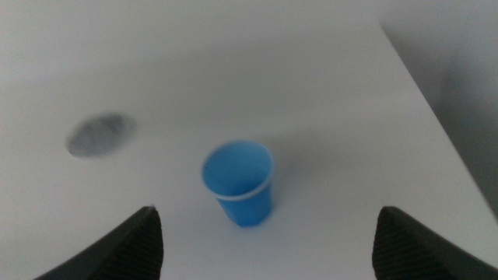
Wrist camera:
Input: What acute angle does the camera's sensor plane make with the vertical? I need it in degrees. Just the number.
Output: 44
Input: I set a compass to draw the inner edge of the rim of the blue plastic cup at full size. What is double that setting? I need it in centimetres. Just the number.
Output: 6.2
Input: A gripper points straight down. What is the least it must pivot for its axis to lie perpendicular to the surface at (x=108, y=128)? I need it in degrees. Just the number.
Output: 1
